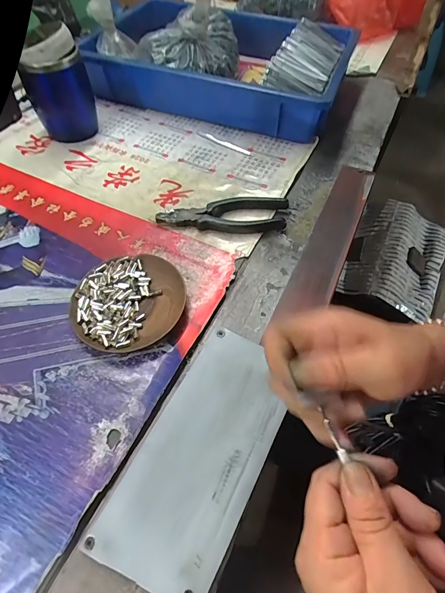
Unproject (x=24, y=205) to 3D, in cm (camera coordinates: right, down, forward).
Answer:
(-25.9, -12.0, 44.8)

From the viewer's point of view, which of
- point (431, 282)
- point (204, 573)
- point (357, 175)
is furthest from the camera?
point (431, 282)

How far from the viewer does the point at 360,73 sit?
637 millimetres

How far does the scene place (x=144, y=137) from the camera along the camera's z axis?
53.0cm

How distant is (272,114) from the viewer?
48.9 centimetres

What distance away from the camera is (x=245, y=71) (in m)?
0.636

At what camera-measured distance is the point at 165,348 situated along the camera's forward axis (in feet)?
1.113

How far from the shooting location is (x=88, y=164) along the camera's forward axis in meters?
0.496

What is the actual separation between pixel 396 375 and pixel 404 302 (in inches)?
35.16

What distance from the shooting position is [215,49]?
1.799ft

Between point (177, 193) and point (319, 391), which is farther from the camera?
point (177, 193)

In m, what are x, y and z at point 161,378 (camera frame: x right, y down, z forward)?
(-0.056, 0.076, 0.320)

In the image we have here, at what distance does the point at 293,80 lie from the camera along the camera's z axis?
48.8cm

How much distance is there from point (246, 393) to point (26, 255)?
0.300m

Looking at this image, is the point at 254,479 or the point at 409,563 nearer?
the point at 409,563

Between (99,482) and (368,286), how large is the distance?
91.2cm

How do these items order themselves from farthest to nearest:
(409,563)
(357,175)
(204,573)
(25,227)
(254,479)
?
(357,175) → (25,227) → (254,479) → (204,573) → (409,563)

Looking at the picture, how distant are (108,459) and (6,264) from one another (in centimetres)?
25.5

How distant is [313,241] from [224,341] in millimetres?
176

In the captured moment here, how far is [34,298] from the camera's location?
0.370 metres

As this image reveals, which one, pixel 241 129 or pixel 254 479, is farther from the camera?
pixel 241 129

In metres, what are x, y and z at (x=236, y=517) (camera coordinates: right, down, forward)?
(0.011, 0.167, 0.262)

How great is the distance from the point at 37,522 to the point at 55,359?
13.1cm
